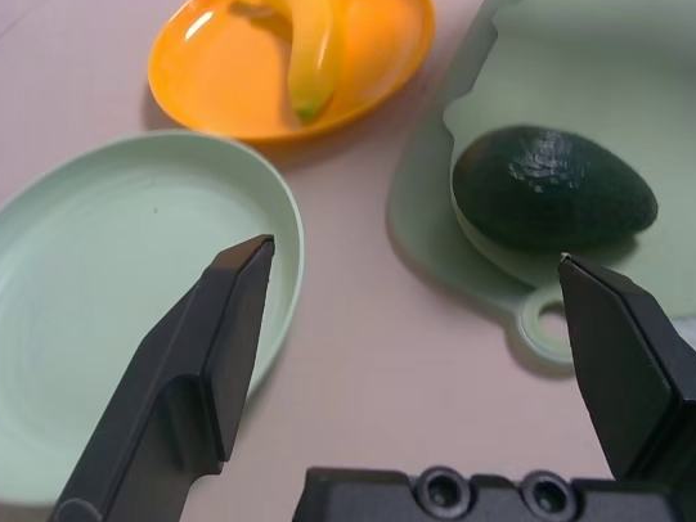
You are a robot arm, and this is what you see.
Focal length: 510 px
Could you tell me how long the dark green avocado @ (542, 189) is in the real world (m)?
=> About 0.085 m
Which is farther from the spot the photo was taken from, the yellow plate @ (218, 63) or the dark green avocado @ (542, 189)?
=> The yellow plate
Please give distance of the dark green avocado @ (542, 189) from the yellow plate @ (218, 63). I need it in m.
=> About 0.270 m
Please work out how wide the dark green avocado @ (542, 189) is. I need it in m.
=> About 0.052 m
